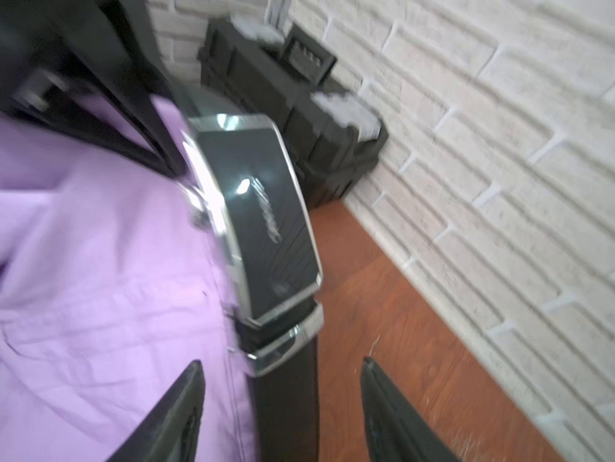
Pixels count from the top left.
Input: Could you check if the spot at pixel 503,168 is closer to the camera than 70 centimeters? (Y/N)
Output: Y
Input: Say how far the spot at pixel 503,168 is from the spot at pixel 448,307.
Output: approx. 26.2 centimeters
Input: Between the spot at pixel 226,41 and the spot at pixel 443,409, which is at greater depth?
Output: the spot at pixel 226,41
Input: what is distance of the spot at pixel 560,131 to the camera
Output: approx. 37.7 centimeters
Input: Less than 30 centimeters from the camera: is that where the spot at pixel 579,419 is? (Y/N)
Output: N
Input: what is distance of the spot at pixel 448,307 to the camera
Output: approx. 54.8 centimeters
